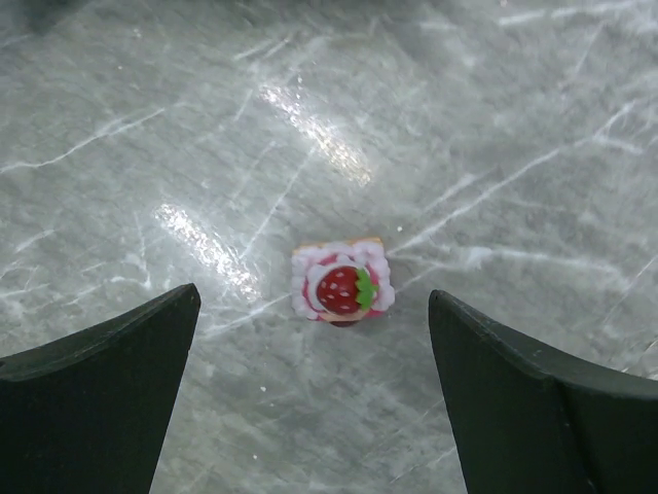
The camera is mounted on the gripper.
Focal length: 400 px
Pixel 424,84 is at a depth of 22.6 centimeters.
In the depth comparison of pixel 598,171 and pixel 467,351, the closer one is pixel 467,351.
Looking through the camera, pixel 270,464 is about 24.8 centimeters away.
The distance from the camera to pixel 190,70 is 22.9 centimeters.
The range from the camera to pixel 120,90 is 23.1 centimeters.
